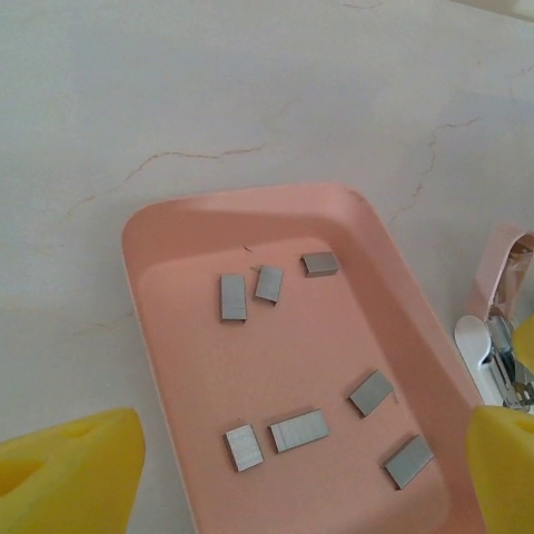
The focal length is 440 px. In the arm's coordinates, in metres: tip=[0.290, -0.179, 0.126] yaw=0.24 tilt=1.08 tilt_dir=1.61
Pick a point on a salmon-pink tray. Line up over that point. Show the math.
Salmon-pink tray: at (164, 239)
Spot straight below the gripper: (214, 493)
Error right in the picture ~ -0.039 m
Error up in the picture ~ 0.106 m
Picture right, in the arm's axes = (cos(yaw), sin(yaw)) = (cos(0.24), sin(0.24)) = (0.971, 0.238)
Picture up, in the arm's axes = (-sin(yaw), cos(yaw)) = (-0.238, 0.971)
Move = error right * picture right + error up * picture up = -0.039 * (0.971, 0.238) + 0.106 * (-0.238, 0.971) = (-0.063, 0.094) m
Goal = tip + move = (0.290, -0.179) + (-0.063, 0.094) = (0.227, -0.085) m
Length of the move = sqrt((-0.063)**2 + 0.094**2) = 0.113 m
Lined up already (within 0.02 m)? 0.113 >= 0.02, so no
